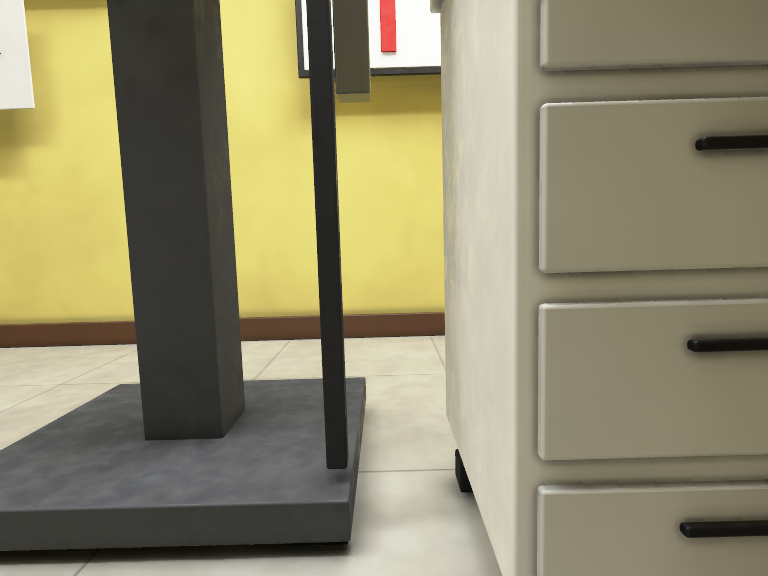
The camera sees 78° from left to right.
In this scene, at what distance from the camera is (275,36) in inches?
75.73

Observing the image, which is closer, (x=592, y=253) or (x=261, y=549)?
(x=592, y=253)

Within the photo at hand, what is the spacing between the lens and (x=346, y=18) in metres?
0.798

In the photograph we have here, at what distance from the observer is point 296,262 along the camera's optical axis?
202.3cm

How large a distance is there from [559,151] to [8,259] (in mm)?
2411

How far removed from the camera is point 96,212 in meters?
2.000

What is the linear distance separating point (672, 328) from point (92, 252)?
87.37 inches

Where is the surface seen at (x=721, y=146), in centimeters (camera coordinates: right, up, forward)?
(25.1, 10.5, 35.0)

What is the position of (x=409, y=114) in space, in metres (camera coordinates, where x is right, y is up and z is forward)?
(0.106, 0.721, 1.956)

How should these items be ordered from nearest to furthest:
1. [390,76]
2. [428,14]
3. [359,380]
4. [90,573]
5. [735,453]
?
[735,453], [90,573], [359,380], [428,14], [390,76]

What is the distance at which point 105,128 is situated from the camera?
1.963 metres

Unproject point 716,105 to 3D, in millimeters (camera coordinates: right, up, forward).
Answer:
(251, 138, 356)

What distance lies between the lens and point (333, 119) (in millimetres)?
620

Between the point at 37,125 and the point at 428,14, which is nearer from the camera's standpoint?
the point at 428,14

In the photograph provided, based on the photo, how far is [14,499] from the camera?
2.144 ft

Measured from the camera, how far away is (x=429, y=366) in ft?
5.082

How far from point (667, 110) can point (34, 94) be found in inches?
94.31

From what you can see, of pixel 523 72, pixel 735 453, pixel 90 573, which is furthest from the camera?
pixel 90 573

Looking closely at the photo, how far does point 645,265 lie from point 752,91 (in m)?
0.156

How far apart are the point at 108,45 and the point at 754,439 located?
7.815 feet

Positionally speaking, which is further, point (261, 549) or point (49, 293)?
point (49, 293)

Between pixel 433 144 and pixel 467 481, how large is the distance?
4.956 ft

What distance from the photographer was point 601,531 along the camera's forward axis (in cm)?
39.2
